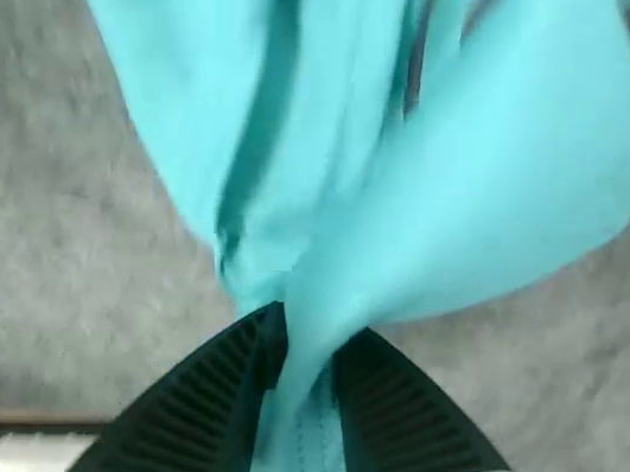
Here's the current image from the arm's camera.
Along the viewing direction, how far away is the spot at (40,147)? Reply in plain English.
In camera coordinates, the spot at (40,147) has a depth of 18.8 centimetres.
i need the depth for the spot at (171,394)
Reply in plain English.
The camera sees the spot at (171,394) at a depth of 9.7 centimetres.
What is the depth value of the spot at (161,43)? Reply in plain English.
The spot at (161,43) has a depth from the camera of 15.7 centimetres.
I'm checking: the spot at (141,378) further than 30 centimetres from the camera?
Nope.
